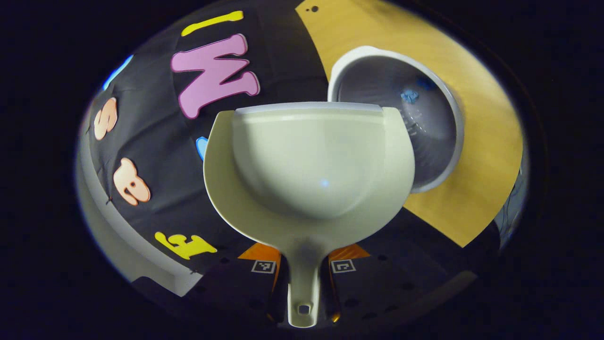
estimated depth of pixel <291, 206> (cm)	13.3
the dustpan near <309, 160> depth estimate (cm)	12.8
sensor-to-pixel <354, 129> distance (cm)	12.2
pixel <317, 157> camera range (cm)	12.7
pixel <289, 122> distance to camera (cm)	12.5
camera range to pixel <378, 180> (cm)	12.2
camera depth of pixel <365, 158> (cm)	12.5
lens-to-pixel <277, 146> distance (cm)	12.8
